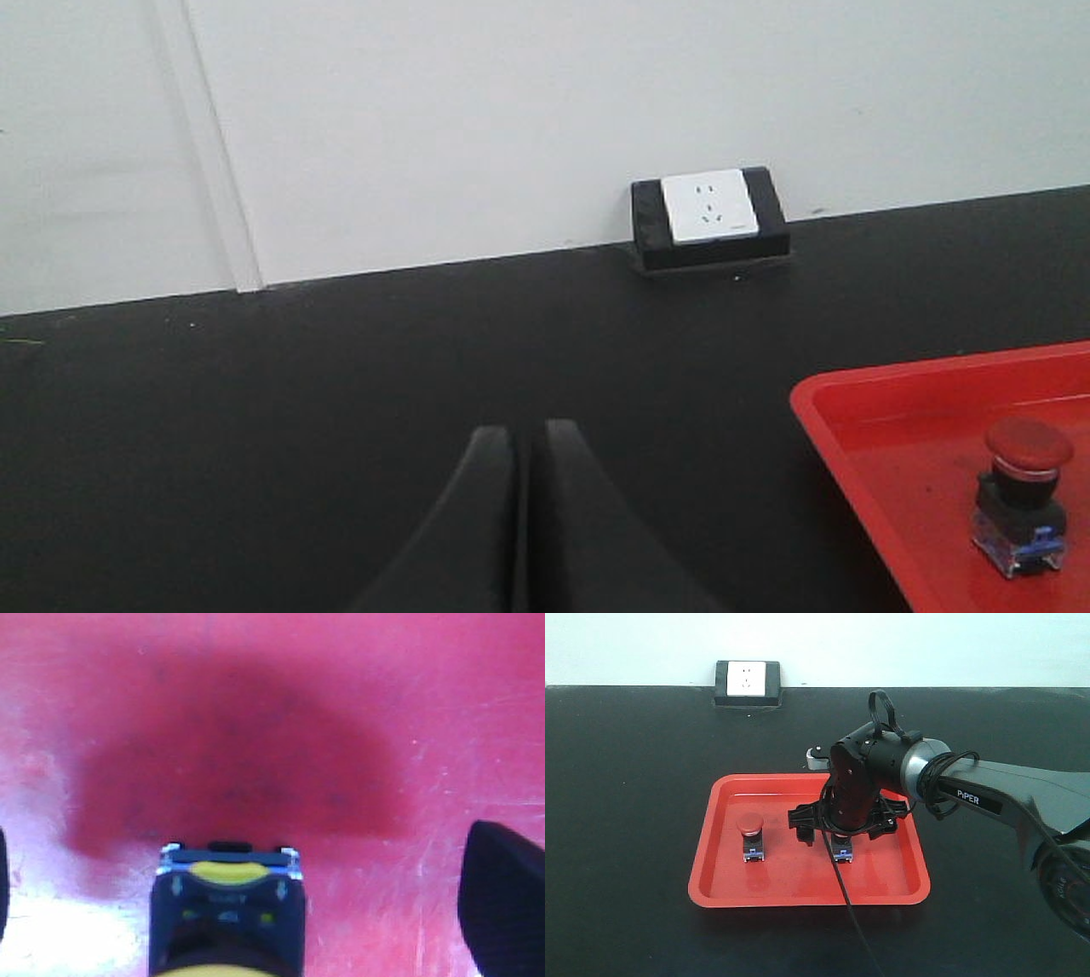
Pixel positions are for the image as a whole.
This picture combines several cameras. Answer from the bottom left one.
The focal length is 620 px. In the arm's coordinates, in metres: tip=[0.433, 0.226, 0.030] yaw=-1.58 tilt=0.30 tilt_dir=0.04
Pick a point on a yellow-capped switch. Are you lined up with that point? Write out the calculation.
Yellow-capped switch: pixel (227, 917)
Spot straight below the gripper: (236, 869)
Offset right in the picture ~ -0.001 m
Offset up in the picture ~ -0.006 m
Picture right, in the arm's axes = (cos(yaw), sin(yaw)) = (cos(-1.58), sin(-1.58)) = (-0.009, -1.000)
Picture up, in the arm's axes = (-sin(yaw), cos(yaw)) = (1.000, -0.009)
Move = offset right * picture right + offset up * picture up = -0.001 * (-0.009, -1.000) + (-0.006) * (1.000, -0.009) = (-0.006, 0.001) m
Goal = tip + move = (0.433, 0.226) + (-0.006, 0.001) = (0.427, 0.227) m
Distance to move = sqrt((-0.006)**2 + 0.001**2) = 0.006 m
Lined up (within 0.02 m)? 0.006 < 0.02, so yes
